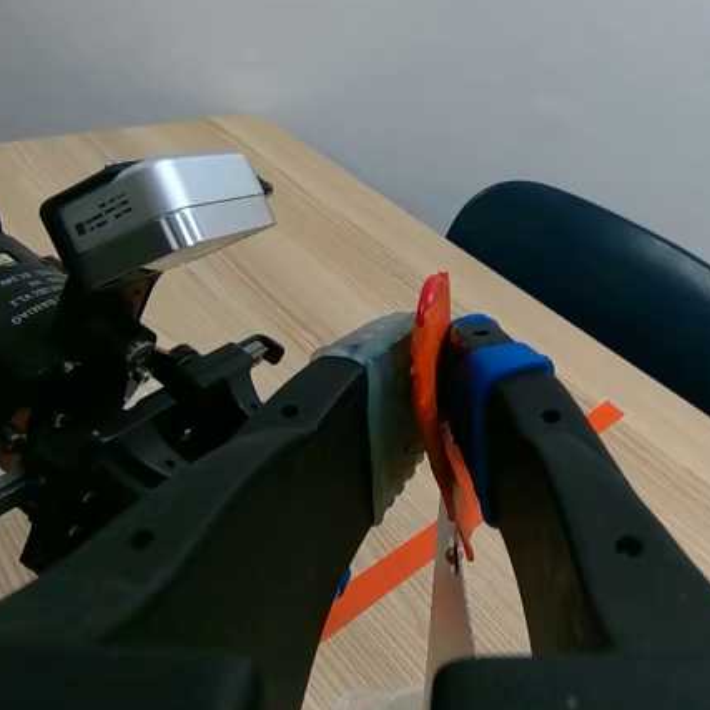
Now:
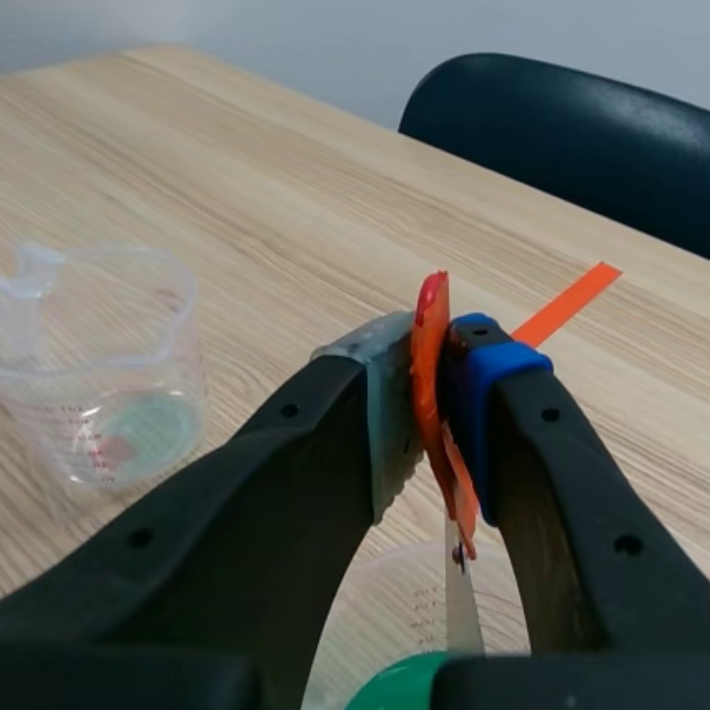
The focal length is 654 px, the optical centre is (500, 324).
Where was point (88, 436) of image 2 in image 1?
hidden
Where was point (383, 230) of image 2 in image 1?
hidden
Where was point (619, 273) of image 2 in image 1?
[621, 414]
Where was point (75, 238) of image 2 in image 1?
[157, 309]
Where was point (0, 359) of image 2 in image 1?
hidden
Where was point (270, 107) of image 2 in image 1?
[335, 195]
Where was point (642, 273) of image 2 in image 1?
[641, 417]
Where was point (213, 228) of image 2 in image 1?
[275, 317]
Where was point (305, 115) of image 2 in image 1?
[365, 208]
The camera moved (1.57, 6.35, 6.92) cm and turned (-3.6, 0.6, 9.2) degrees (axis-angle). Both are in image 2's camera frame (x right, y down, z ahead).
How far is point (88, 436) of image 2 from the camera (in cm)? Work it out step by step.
In image 1: hidden, so can't triangulate
Estimated depth ≈ 27.9 cm
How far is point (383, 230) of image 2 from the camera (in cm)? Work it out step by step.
In image 1: hidden, so can't triangulate
Estimated depth ≈ 51.2 cm
